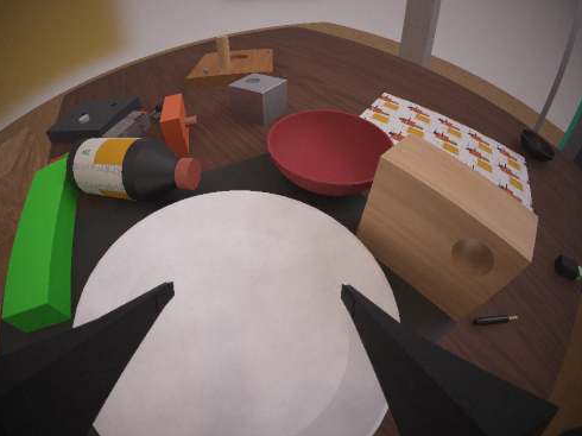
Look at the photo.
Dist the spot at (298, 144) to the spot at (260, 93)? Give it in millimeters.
90 mm

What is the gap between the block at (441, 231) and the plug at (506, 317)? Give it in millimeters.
14 mm

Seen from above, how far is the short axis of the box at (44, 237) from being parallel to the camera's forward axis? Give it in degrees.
63°

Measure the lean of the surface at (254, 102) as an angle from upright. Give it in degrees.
0°

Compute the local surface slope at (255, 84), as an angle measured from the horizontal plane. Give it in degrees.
5°

